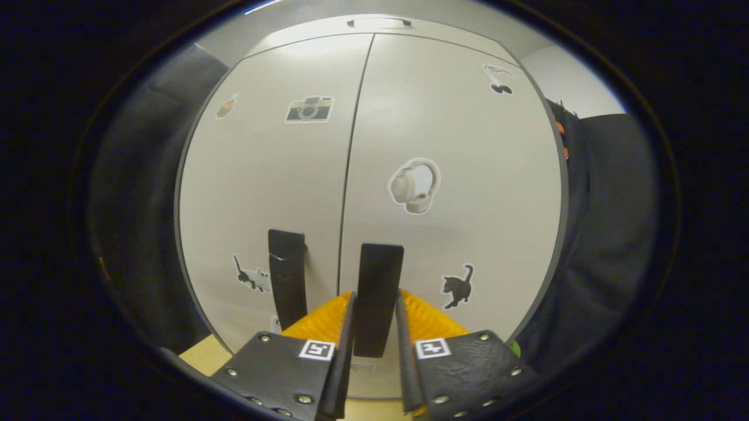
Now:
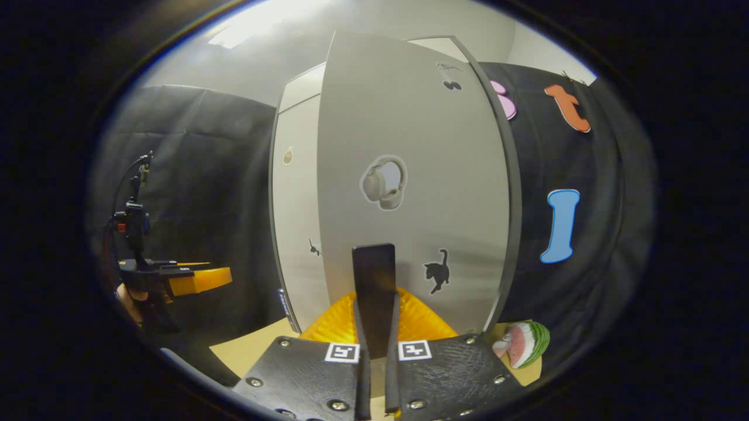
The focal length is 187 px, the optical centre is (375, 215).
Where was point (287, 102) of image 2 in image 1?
[258, 44]
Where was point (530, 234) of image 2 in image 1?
hidden
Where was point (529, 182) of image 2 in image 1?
hidden
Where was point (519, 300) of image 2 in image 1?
hidden
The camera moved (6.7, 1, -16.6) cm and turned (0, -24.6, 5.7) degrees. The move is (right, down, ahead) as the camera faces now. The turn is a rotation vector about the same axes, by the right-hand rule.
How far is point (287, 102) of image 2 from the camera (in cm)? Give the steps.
Same point in image 1: (258, 44)
Lens distortion: too large to triangulate
Depth ≈ 38.2 cm
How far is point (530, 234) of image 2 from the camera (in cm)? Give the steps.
Same point in image 1: hidden, so can't triangulate
Depth ≈ 49.2 cm
